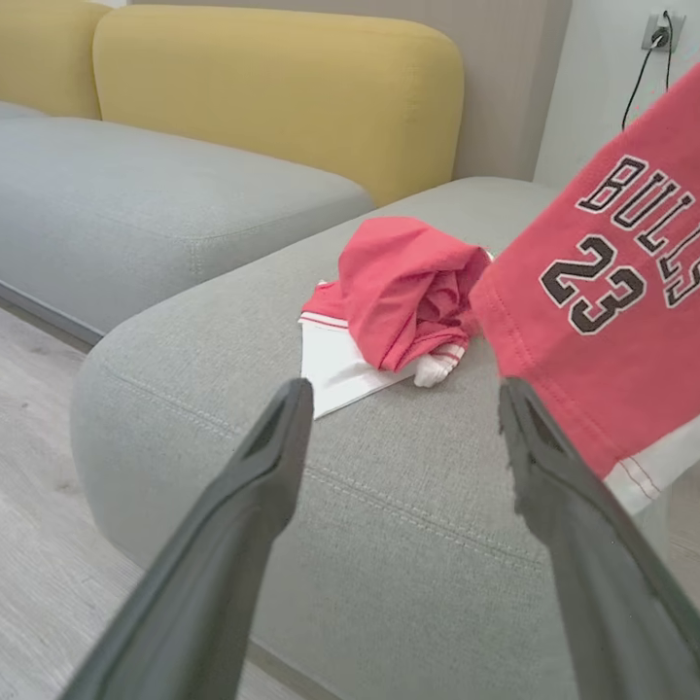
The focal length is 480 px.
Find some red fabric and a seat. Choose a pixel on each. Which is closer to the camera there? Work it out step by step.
Red fabric: at (409, 270), depth: about 39.1 cm
Seat: at (86, 212), depth: about 79.4 cm
Depths: 39.1 < 79.4
Closer to the camera: red fabric
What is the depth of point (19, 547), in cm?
60.7
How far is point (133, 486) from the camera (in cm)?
43.2
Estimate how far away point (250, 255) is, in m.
0.804
